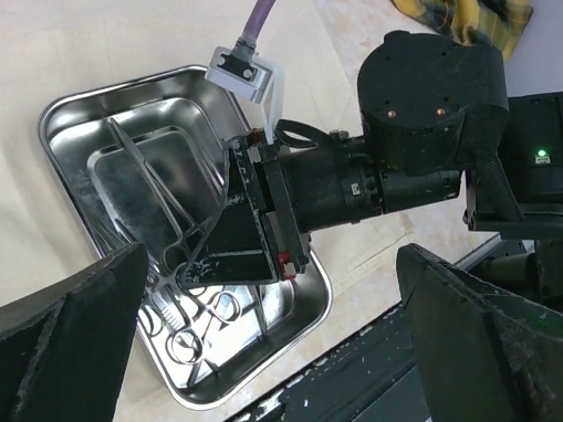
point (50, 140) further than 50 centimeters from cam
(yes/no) no
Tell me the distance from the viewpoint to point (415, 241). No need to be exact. Point (415, 241) sits about 52 centimeters away.
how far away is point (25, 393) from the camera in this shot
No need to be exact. Maybe 8 centimeters.
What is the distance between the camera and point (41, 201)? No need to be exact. About 31 centimeters.
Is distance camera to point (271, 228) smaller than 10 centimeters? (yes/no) no
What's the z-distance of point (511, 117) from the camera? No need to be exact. 23 centimeters from the camera.
